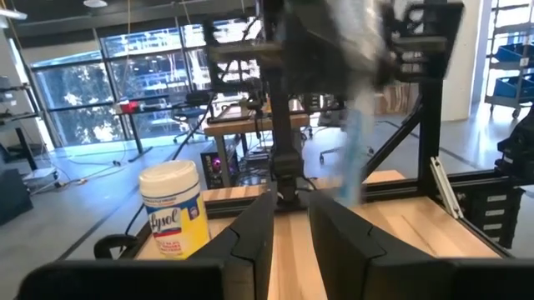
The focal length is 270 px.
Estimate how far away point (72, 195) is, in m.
3.36
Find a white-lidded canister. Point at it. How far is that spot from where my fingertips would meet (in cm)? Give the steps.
Where the fingertips would meet: at (293, 199), depth ≈ 11.0 cm
White-lidded canister: at (169, 184), depth ≈ 46.5 cm
Ahead = object depth - fingertip depth = 46.5 - 11.0 = 35.5 cm
Right of the fingertips ≈ -18.1 cm
Down from the fingertips ≈ 3.6 cm
Distance = √(ahead² + right² + down²) = √(35.5² + (-18.1)² + 3.6²) = 40.0 cm
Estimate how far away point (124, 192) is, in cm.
324.3
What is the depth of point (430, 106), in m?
0.63
